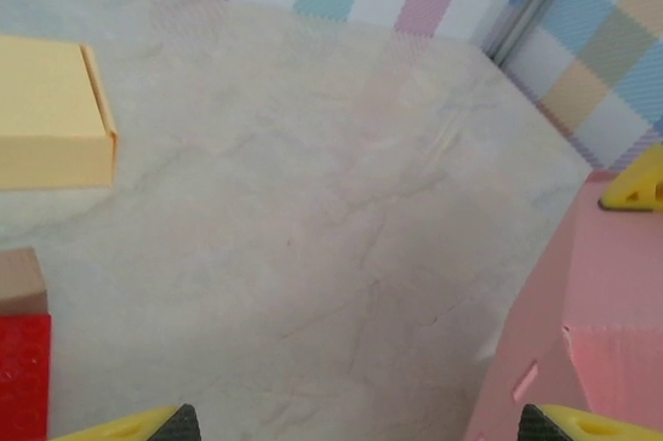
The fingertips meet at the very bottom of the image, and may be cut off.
1. Tell me how the hand must move, in its own frame, to be at the yellow box at 44,131. In cm, please. Answer in JSON. Use signs: + is right and down and forward.
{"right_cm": -18.8, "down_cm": -1.3, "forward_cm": 22.0}
2. Find: distance between gripper tips and the pink paper box at 601,337. In cm, please. Answer in JSON.
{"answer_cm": 9.4}
3. To get my fingers lined up with the tan box at 10,286, which way and how far do I move sideways in cm? Answer in JSON. Count right as positive.
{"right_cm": -16.9}
4. How far forward, along the gripper's axis, is the tan box at 10,286 from the tips of the jaws in cm? Answer in JSON.
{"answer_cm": 13.2}
